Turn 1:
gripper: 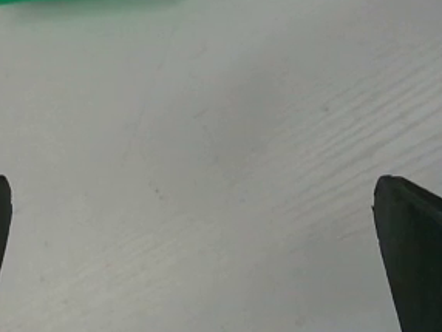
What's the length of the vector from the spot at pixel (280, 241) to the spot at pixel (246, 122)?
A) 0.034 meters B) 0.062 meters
B)
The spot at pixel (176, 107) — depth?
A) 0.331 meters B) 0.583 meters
A)
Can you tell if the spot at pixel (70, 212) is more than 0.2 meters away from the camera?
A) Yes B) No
A)
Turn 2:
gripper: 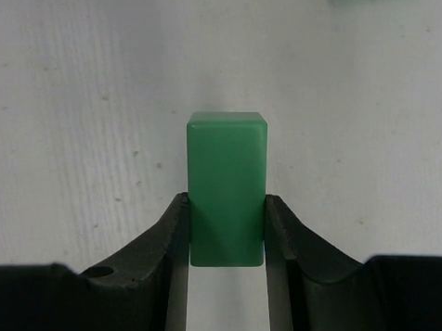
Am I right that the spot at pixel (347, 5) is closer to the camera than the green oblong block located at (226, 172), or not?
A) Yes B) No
B)
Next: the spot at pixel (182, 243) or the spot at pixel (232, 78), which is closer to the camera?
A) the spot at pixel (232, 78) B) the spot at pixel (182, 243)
B)
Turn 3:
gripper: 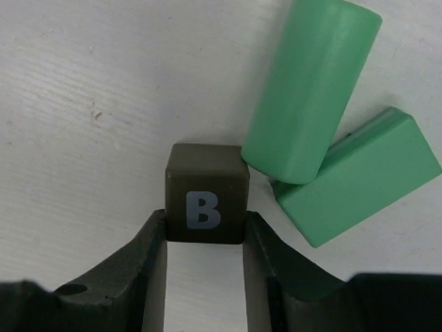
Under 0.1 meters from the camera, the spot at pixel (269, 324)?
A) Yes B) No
A)
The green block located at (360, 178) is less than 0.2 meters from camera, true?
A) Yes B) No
A)
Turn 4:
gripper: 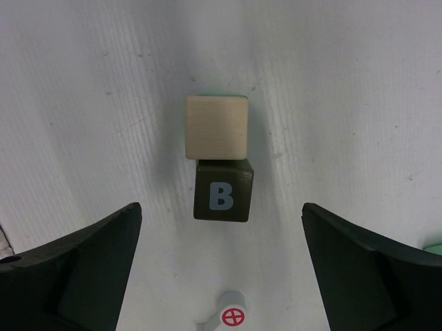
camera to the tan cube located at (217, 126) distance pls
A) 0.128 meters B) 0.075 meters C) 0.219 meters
A)
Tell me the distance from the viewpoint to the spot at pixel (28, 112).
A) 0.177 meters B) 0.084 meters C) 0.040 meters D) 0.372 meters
A)
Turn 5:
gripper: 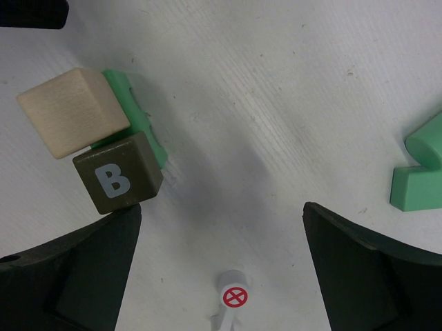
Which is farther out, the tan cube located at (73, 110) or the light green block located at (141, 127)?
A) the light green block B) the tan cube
A)
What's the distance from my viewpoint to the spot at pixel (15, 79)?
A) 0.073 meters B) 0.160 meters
B)
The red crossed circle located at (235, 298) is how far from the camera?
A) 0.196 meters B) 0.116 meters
A)
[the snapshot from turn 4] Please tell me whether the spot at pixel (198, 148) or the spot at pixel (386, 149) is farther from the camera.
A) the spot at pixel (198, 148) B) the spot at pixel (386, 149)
B)
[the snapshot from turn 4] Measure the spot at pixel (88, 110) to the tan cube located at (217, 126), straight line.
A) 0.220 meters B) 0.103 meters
B)
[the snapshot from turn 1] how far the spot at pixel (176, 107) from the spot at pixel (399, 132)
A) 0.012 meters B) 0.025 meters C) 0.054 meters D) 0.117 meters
D)
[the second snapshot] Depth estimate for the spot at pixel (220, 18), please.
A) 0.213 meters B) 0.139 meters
A)
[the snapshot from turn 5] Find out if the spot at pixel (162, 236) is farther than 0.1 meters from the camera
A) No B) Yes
B)
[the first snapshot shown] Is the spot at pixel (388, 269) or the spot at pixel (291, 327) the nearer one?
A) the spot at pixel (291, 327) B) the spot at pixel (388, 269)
B)
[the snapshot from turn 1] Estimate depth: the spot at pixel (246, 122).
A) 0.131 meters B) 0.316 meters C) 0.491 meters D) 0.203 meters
B)
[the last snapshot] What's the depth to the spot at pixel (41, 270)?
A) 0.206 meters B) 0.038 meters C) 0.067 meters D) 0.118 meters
C)
